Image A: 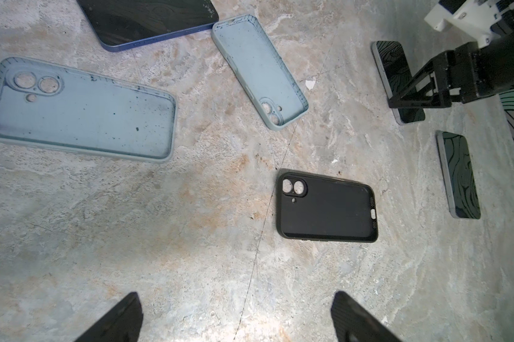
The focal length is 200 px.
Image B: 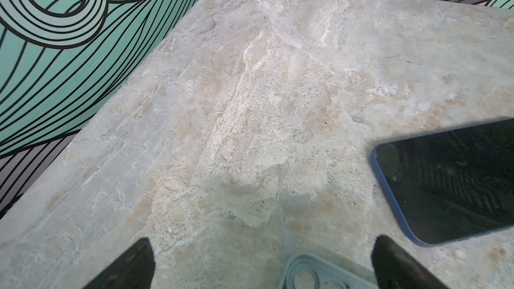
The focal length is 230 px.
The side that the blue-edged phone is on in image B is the right.
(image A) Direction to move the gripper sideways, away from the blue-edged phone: right.
